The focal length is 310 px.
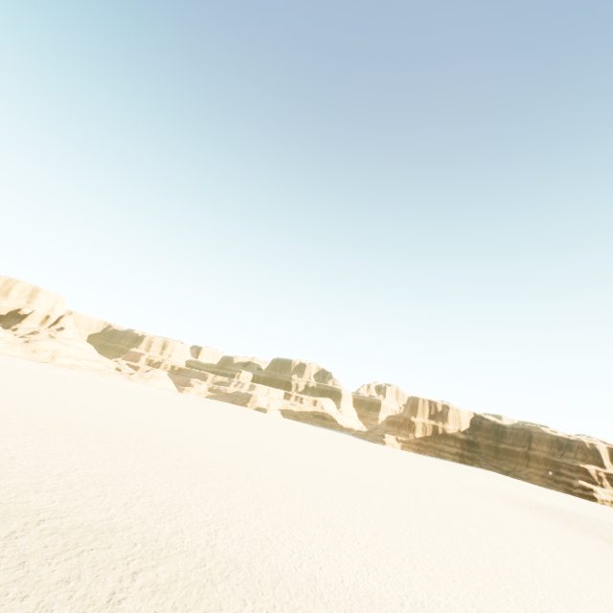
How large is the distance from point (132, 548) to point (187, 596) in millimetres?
2507

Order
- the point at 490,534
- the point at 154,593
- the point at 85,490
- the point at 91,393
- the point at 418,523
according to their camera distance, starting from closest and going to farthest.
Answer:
the point at 154,593 < the point at 85,490 < the point at 418,523 < the point at 490,534 < the point at 91,393

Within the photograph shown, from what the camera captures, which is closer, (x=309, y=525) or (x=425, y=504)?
(x=309, y=525)

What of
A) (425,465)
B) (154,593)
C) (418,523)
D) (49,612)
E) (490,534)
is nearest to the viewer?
(49,612)

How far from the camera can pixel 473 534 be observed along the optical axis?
18.7 metres

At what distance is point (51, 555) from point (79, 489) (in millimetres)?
4627

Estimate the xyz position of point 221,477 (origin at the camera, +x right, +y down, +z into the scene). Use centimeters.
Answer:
(-489, 987, 1769)

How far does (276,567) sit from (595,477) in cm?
9029

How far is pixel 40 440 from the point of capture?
16344 mm

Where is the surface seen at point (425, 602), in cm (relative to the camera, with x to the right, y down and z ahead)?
(377, 936, 968)

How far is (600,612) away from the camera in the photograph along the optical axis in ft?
39.8

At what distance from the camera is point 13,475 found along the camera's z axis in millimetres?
11438

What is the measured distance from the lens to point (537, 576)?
1444 centimetres

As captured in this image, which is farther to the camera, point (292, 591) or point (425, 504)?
point (425, 504)

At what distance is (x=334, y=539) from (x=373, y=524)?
4.24 m

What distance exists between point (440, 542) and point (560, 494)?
67554mm

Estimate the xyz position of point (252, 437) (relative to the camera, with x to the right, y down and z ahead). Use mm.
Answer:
(-6621, 15996, 37500)

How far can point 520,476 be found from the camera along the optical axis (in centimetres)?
7231

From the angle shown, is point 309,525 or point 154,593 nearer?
point 154,593

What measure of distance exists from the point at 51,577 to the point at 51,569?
31 cm

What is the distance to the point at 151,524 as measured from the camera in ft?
34.0

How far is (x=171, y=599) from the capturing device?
7137 millimetres

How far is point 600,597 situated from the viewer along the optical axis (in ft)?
45.1
